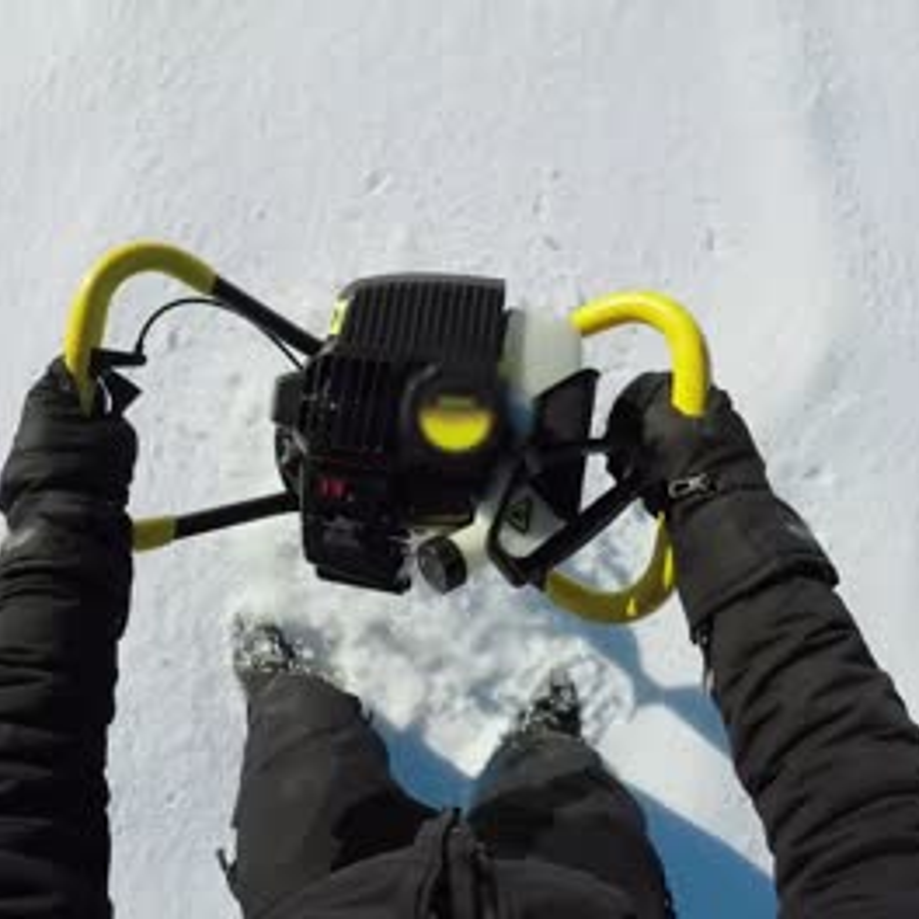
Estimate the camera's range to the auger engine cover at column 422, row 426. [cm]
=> Depth: 132.1 cm.
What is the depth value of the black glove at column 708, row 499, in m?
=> Roughly 1.298 m from the viewpoint.
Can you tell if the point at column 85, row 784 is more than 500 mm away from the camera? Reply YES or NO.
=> YES
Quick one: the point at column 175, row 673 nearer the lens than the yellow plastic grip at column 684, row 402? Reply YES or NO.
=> NO
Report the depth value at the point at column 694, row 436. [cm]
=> Roughly 132.8 cm from the viewpoint.
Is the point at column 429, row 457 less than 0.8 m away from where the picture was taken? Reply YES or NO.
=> NO
